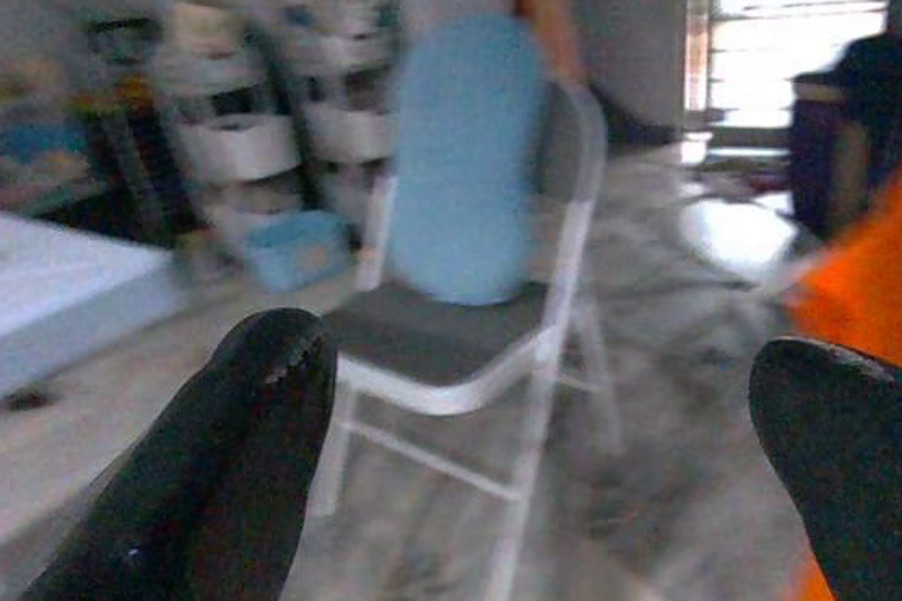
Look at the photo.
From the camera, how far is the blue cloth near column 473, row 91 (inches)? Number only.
36.0
